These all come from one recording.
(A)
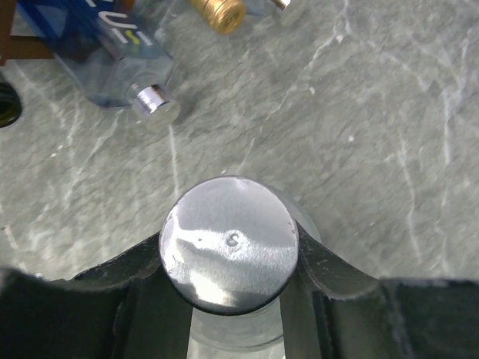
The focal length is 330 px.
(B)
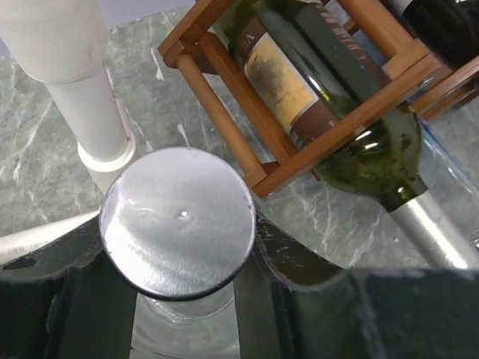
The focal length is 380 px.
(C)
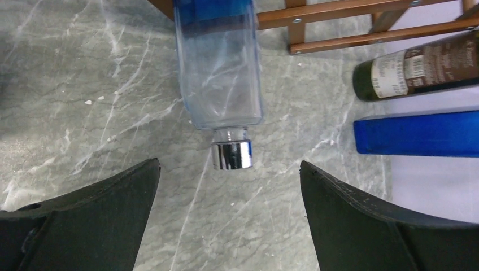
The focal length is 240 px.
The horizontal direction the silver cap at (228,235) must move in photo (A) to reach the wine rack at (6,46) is left.
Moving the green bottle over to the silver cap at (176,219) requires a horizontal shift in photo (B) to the left.
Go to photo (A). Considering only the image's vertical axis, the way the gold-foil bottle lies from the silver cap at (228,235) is up.
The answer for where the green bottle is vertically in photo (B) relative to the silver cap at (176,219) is up.
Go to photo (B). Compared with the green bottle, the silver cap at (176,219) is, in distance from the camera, closer.
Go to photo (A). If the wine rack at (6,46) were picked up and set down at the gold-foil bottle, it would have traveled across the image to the right.
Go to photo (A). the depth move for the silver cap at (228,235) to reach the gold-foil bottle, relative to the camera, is farther
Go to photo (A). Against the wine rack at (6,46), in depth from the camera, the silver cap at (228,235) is closer.
